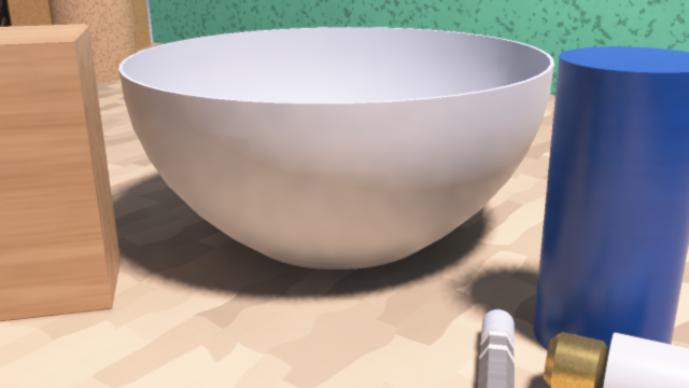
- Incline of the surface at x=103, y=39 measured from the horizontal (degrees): 88
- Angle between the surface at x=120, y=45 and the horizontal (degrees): 87
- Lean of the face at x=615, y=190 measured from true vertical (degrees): 0
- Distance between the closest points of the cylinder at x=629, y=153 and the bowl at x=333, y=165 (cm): 1.6
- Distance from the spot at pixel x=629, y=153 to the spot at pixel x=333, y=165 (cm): 7.4
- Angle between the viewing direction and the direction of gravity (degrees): 69
